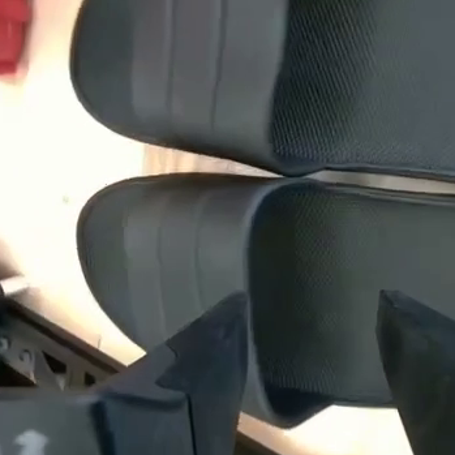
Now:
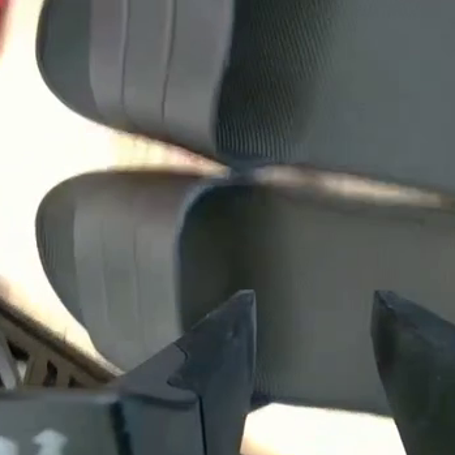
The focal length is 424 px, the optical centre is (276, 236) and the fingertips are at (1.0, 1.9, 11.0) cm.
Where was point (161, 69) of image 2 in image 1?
[210, 79]
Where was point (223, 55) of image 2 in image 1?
[277, 62]
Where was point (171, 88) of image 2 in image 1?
[221, 98]
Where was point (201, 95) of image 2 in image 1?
[256, 103]
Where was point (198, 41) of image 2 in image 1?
[251, 49]
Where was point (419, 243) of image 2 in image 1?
out of view
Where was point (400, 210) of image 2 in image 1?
out of view
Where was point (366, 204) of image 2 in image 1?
[433, 199]
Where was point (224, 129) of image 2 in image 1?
[276, 134]
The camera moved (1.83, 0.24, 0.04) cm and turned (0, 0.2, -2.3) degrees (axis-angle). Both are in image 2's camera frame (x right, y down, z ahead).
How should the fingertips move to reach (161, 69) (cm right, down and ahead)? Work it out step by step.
Match in image 1: (210, 79)
Lens distortion: small
Corrected for the turn = (210, 79) rotated by (0, -0.2, 2.3) degrees = (215, 76)
Parallax in x = 215 − 161 = 54 px
Pixels from centre = 215 − 276 = -61 px
Depth = (focal length × move right − pixels from centre × move ahead) / parallax = (424 × 1.83 − (-61) × 0.04) / 54 = (775.92 − (-2.44)) / 54 = 778.36 / 54 = 14.4 cm
Right of the camera = (x − centre x) × depth / focal length = (161 − 276) × 14.4 / 424 = -3.9 cm
Down from the camera = (y − centre y) × depth / focal length = (69 − 236) × 14.4 / 424 = -5.7 cm
Offset = (right, down, depth) − fingertips = (-3.9, -5.7, 14.4) − (1.0, 1.9, 11.0) = (-4.9, -7.6, 3.4) cm
Would the fingertips close on that exact spot? no
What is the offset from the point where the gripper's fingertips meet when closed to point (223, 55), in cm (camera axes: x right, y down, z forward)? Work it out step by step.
Match in image 1: (277, 62)
Lens distortion: small
Corrected for the turn = (277, 62) rotated by (0, -0.2, 2.3) degrees = (283, 62)
Parallax in x = 283 − 223 = 60 px
Pixels from centre = 283 − 276 = 7 px
Depth = (focal length × move right − pixels from centre × move ahead) / parallax = (424 × 1.83 − 7 × 0.04) / 60 = (775.92 − 0.28) / 60 = 775.64 / 60 = 12.9 cm
Right of the camera = (x − centre x) × depth / focal length = (223 − 276) × 12.9 / 424 = -1.6 cm
Down from the camera = (y − centre y) × depth / focal length = (55 − 236) × 12.9 / 424 = -5.5 cm
Offset = (right, down, depth) − fingertips = (-1.6, -5.5, 12.9) − (1.0, 1.9, 11.0) = (-2.6, -7.4, 1.9) cm
Would the fingertips close on that exact spot? no
